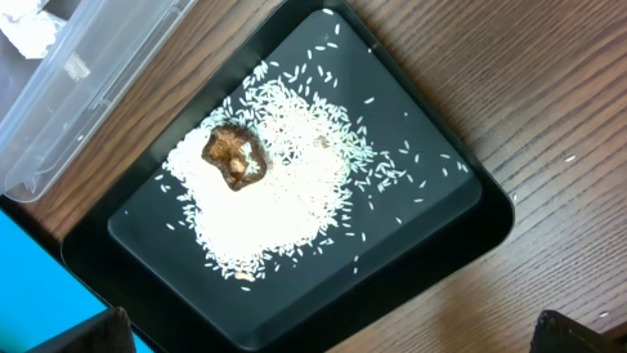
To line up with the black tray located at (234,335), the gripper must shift left.
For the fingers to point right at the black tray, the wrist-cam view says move down.
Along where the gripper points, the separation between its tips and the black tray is 8 inches.
